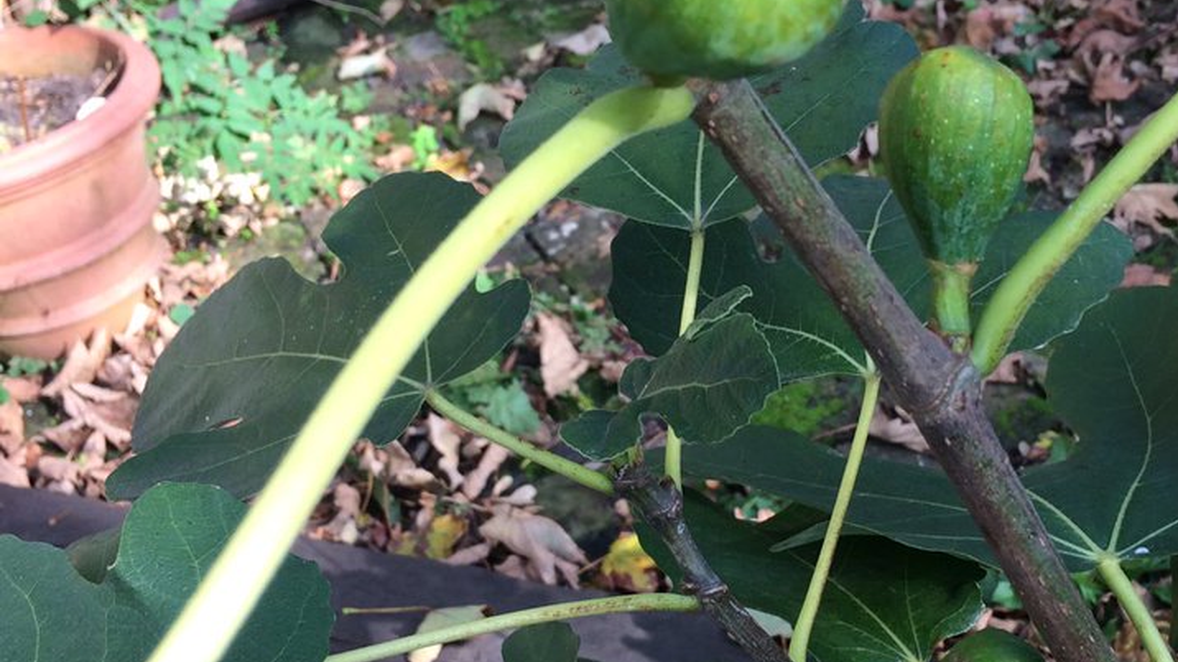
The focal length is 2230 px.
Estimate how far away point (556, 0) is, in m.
2.277
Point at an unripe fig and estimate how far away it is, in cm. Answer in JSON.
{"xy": [955, 162], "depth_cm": 39.7}
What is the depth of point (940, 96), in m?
0.397
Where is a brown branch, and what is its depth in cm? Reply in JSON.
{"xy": [961, 456], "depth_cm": 39.3}
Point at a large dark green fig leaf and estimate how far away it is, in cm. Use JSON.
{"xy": [806, 300], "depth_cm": 58.8}
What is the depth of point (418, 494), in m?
1.486
